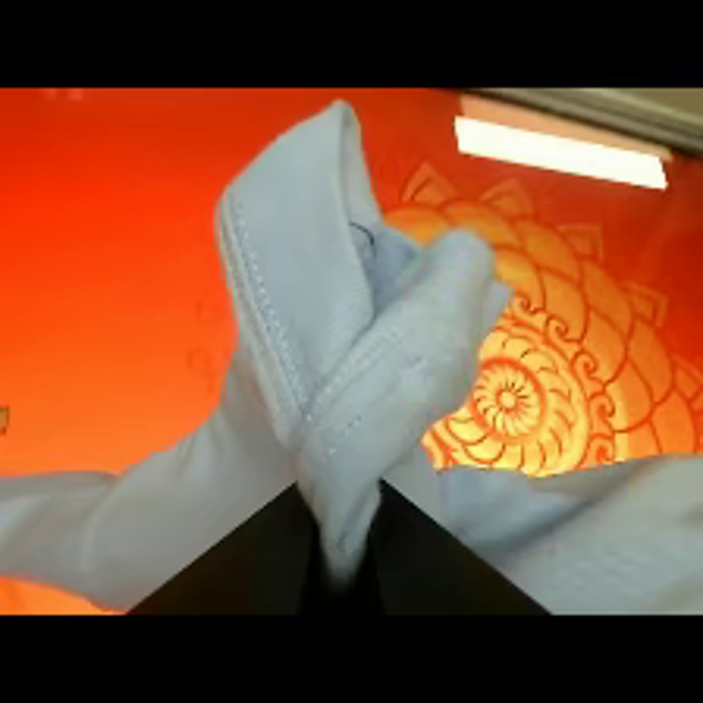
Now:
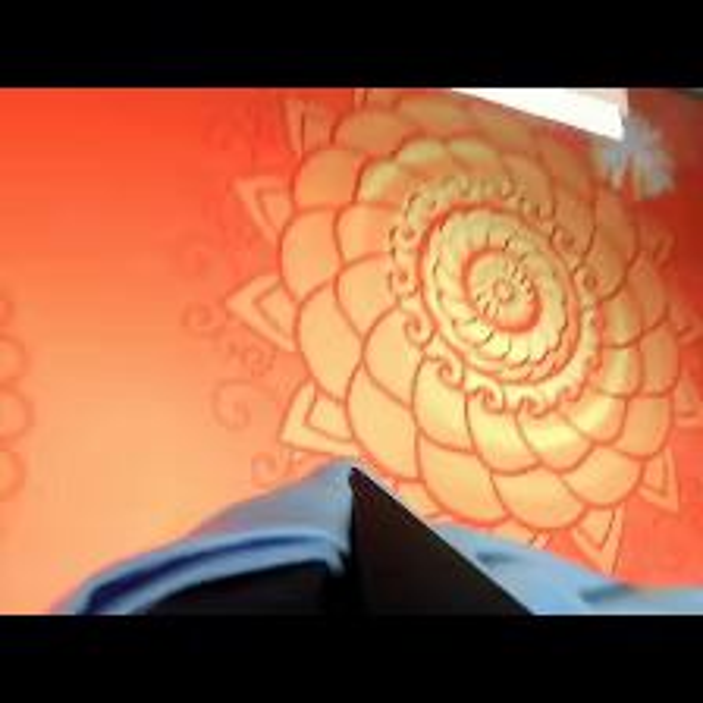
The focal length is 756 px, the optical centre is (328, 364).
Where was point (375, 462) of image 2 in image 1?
hidden
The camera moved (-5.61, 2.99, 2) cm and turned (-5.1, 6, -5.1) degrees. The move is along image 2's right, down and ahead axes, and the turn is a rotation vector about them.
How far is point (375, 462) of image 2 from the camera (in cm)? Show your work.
Match in image 1: hidden, so can't triangulate
Depth ≈ 62.2 cm
